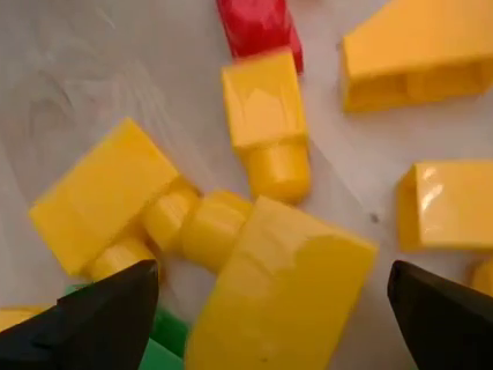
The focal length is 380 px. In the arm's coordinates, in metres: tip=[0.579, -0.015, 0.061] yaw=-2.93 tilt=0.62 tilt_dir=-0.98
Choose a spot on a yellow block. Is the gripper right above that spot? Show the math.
Yellow block: at (269, 306)
Spot straight below the gripper: (278, 273)
Offset right in the picture ≈ -0.002 m
Offset up in the picture ≈ -0.009 m
Picture right, in the arm's axes = (cos(yaw), sin(yaw)) = (cos(-2.93), sin(-2.93)) = (-0.978, -0.210)
Picture up, in the arm's axes = (-sin(yaw), cos(yaw)) = (0.210, -0.978)
Move = offset right · picture right + offset up · picture up = -0.002 · (-0.978, -0.210) + (-0.009) · (0.210, -0.978) = (0.000, 0.009) m
Goal = tip + move = (0.579, -0.015) + (0.000, 0.009) = (0.579, -0.006) m
Length of the move = √(0.000² + 0.009²) = 0.009 m
Lined up (within 0.02 m)? 0.009 < 0.02, so yes
